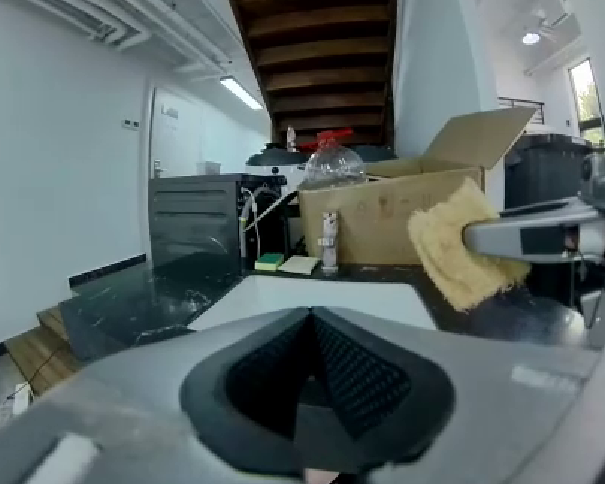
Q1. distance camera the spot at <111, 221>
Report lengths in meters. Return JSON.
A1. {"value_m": 1.82}

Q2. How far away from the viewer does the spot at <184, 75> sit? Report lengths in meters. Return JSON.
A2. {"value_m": 2.31}

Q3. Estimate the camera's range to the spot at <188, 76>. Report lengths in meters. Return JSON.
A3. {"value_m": 2.37}

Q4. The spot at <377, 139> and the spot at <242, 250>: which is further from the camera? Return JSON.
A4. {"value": "spot at <377, 139>"}

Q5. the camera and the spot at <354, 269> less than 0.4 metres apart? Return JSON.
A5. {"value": false}

